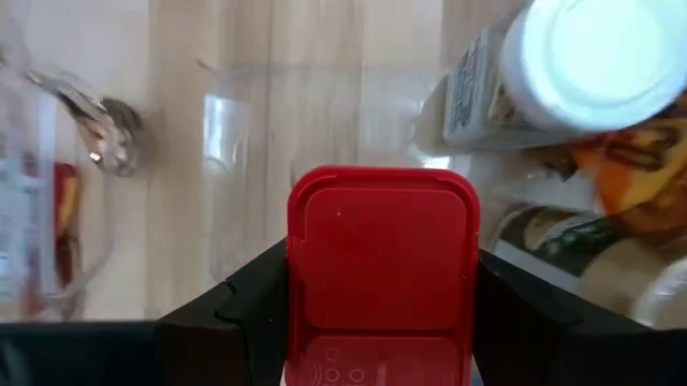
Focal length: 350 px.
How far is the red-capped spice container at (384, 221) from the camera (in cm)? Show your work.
Real size ~ 4.5 cm
Edges: (290, 276), (474, 278)
Apparent size = sqrt((474 - 290)**2 + (278 - 276)**2) = 184 px
Distance from the camera = focal length * real size / apparent size = 350 * 4.5 / 184 = 8.6 cm
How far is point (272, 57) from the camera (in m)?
0.209
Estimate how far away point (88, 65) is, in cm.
21.7
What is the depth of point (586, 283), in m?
0.111
